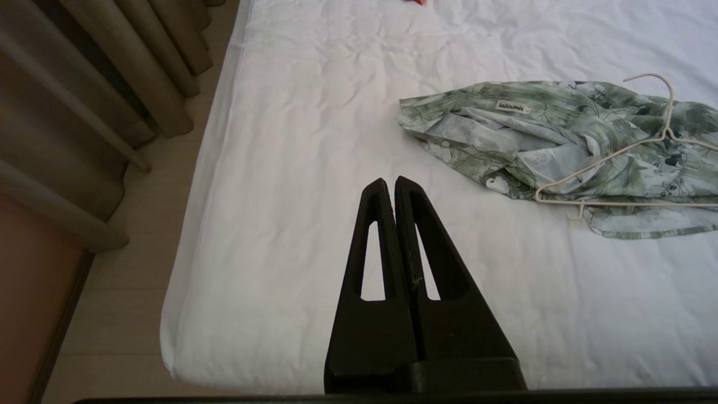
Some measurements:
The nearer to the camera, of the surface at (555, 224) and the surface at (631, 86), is the surface at (555, 224).
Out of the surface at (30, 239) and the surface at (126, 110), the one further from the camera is the surface at (126, 110).
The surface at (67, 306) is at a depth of forty-six inches.
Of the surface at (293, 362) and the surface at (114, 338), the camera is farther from the surface at (114, 338).
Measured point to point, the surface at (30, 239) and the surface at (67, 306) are ten inches apart.
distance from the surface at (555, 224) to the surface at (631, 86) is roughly thirteen inches
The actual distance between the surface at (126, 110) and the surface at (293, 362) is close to forty-seven inches.
